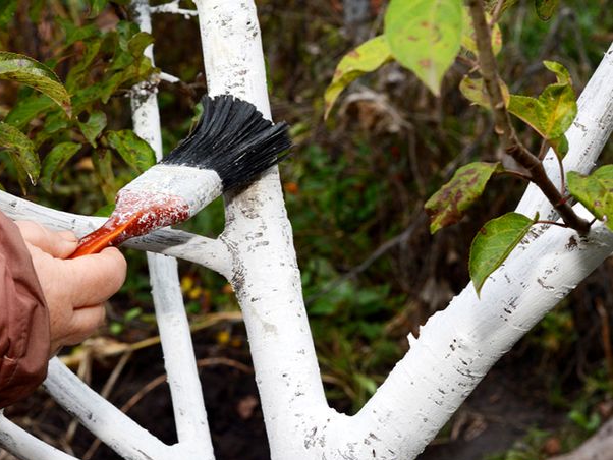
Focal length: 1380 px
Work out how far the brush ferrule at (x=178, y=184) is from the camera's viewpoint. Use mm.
~897 millimetres
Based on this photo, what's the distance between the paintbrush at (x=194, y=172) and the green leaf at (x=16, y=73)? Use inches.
~5.3 inches
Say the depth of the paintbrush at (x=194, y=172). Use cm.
~91.5 centimetres
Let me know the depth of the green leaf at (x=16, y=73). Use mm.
~866 millimetres
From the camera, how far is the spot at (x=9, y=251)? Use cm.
~78.9 centimetres
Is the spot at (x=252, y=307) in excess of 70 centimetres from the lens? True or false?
true
